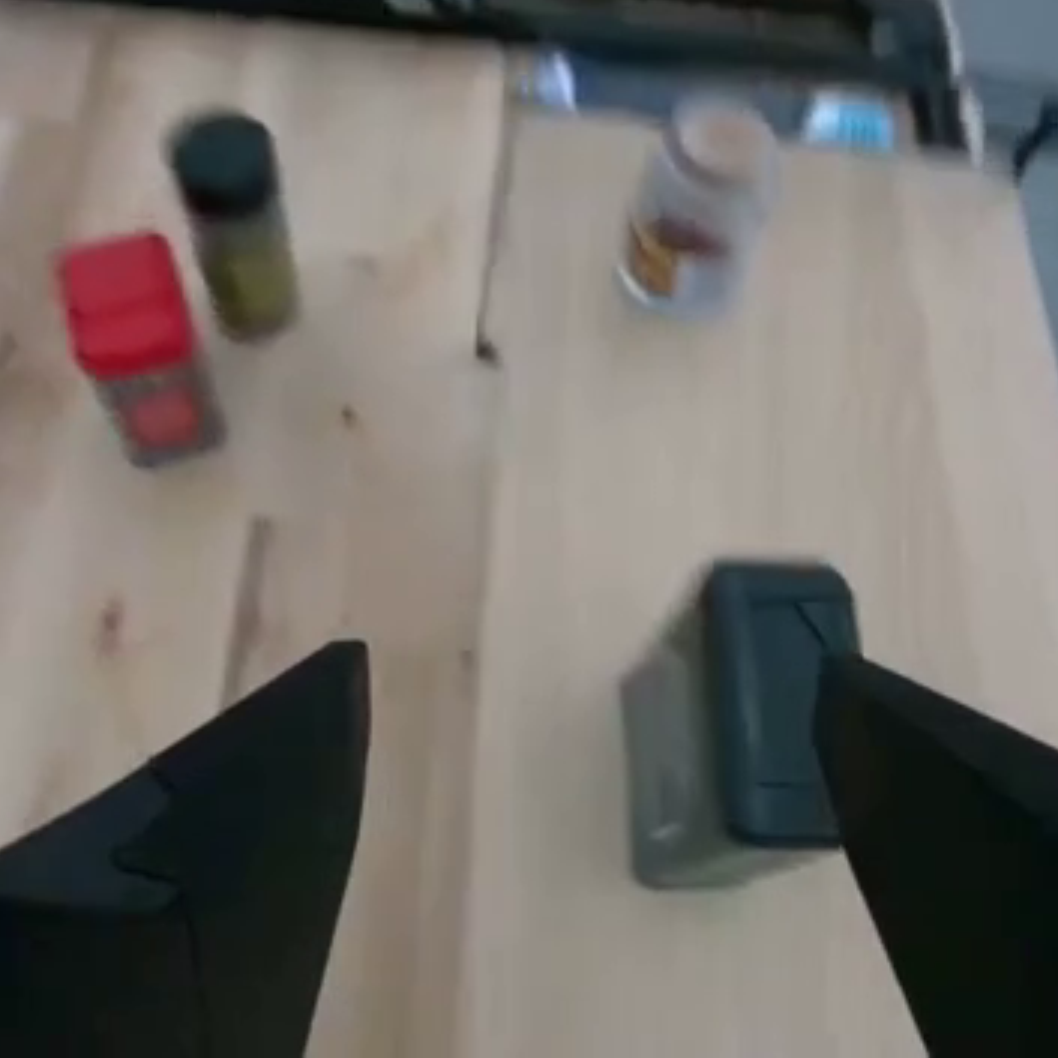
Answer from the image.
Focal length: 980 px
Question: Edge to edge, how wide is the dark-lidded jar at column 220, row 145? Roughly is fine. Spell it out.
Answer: four centimetres

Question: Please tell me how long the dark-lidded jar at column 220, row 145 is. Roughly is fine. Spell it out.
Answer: eleven centimetres

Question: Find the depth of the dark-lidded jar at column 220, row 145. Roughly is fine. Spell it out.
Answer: thirty-nine centimetres

